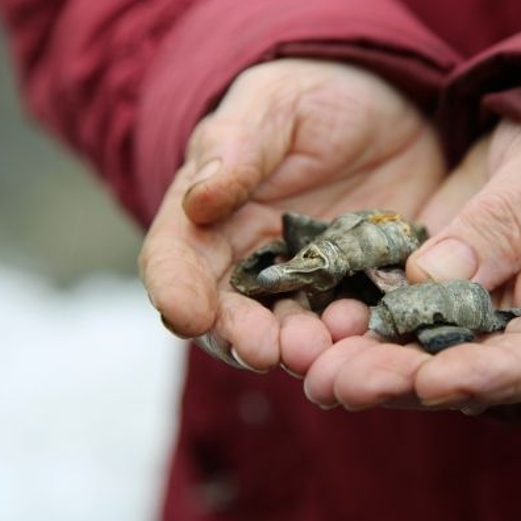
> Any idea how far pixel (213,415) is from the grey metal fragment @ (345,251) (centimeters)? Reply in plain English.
approx 17.0 centimetres
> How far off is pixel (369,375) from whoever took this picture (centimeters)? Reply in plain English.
Pixel (369,375) sits about 40.2 centimetres away.
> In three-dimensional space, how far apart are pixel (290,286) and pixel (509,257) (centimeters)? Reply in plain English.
Somewhere around 6.8 centimetres.
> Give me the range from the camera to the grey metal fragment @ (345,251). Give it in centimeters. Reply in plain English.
47.1 centimetres.
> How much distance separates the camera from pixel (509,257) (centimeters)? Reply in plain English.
Maybe 45.0 centimetres.
